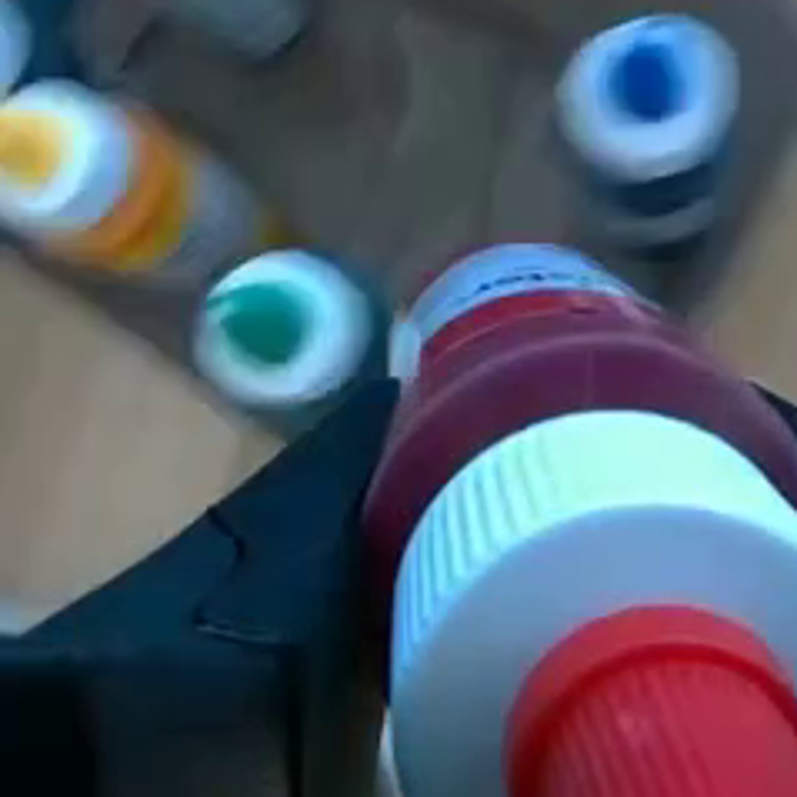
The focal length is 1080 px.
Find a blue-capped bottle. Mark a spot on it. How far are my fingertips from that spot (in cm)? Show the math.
Where the fingertips would meet: pixel (557, 430), depth ≈ 11.0 cm
Blue-capped bottle: pixel (651, 75), depth ≈ 19.4 cm
Forward = object depth − fingertip depth = 19.4 − 11.0 = 8.4 cm
Right of the fingertips ≈ 2.5 cm
Down from the fingertips ≈ -4.9 cm
Distance = √(forward² + right² + down²) = √(8.4² + 2.5² + (-4.9)²) = 10.0 cm
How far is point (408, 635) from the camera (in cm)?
6.1
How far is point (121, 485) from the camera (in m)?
0.30
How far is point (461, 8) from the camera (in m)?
0.31
